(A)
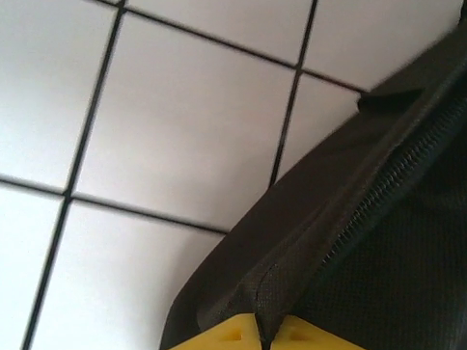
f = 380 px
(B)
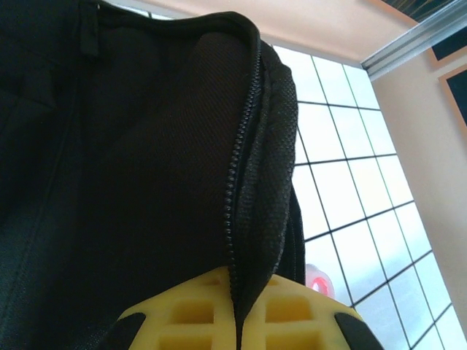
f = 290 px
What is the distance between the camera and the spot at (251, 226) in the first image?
19.2 centimetres

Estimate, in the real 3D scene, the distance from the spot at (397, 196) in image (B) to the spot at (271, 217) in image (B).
56.7 centimetres

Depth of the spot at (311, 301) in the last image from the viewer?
6.9 centimetres

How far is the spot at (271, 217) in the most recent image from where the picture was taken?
6.6 centimetres

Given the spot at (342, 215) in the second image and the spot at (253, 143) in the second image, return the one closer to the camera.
the spot at (253, 143) in the second image

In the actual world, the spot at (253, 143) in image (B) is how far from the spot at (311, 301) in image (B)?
4.2 centimetres

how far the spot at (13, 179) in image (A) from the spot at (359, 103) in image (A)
18.8 centimetres

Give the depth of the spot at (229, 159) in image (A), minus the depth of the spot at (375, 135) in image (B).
-35.8 centimetres

